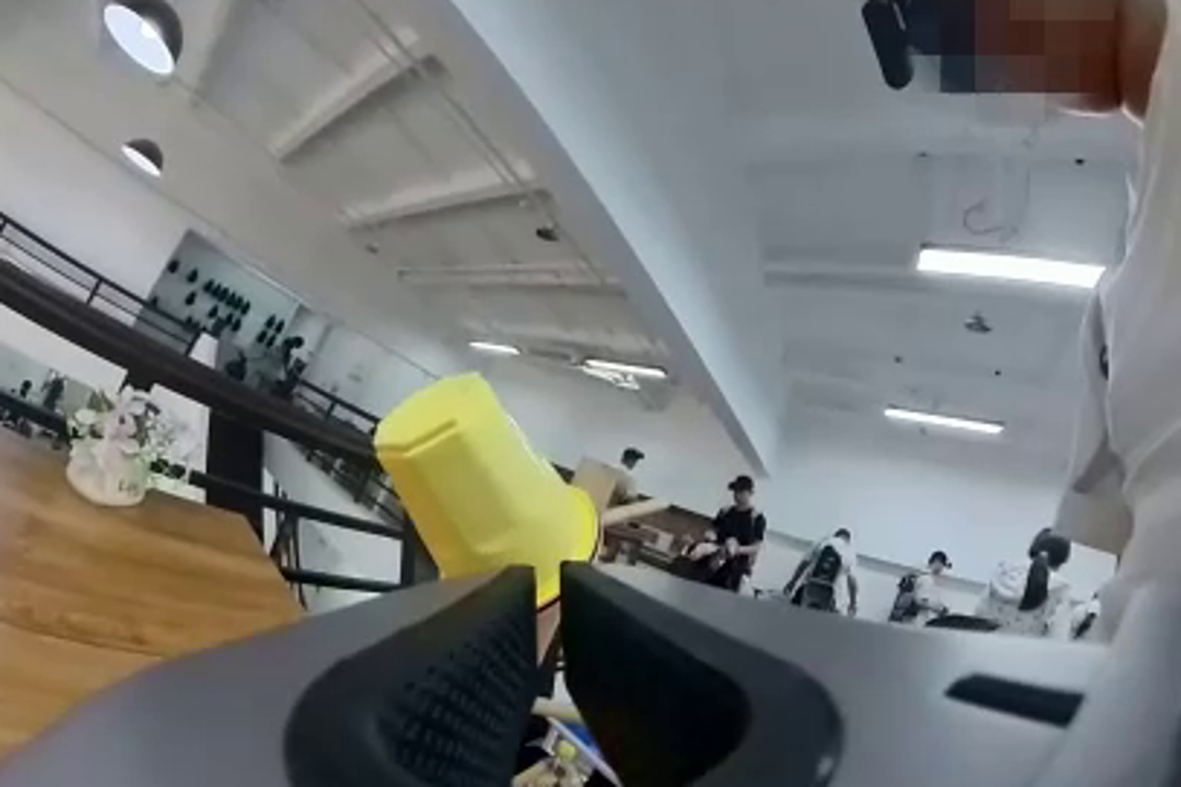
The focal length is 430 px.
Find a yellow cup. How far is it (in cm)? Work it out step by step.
Position in the image: (488, 506)
Edges: (428, 544), (532, 451)
Size in the image = sqrt((532 - 428)^2 + (544 - 451)^2) = 140 px
True size: about 5.1 cm
Depth = focal length * true size / size in the image = 430 * 5.1 / 140 = 15.7 cm
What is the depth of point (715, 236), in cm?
266.1
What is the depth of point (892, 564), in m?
3.914
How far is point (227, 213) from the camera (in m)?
5.451
